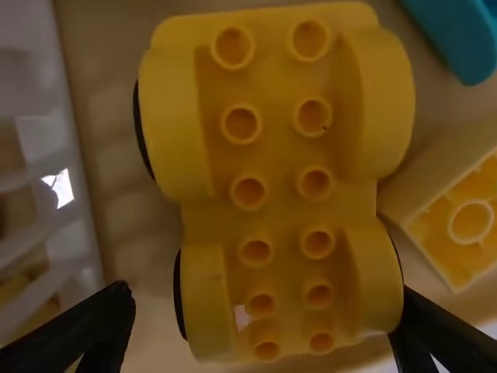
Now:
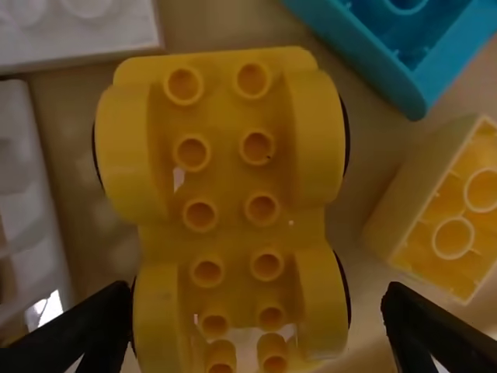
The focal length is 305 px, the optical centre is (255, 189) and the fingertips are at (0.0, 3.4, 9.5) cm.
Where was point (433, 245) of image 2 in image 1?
[449, 225]
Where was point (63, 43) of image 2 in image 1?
out of view
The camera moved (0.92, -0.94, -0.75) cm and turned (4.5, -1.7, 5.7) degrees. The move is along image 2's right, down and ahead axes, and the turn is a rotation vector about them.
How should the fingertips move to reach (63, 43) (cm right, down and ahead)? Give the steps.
Same point in image 1: out of view, so can't triangulate
Depth ≈ 7.8 cm
Right of the camera = (x - centre x) × depth / focal length = (63 - 255) × 7.8 / 305 = -4.9 cm
Down from the camera = (y - centre y) × depth / focal length = (43 - 189) × 7.8 / 305 = -3.7 cm
From the fingertips = (right, down, depth) - fingertips = (-4.9, -3.7, 7.8) - (0.0, 3.4, 9.5) = (-4.9, -7.1, -1.7) cm
Between the fingers? no
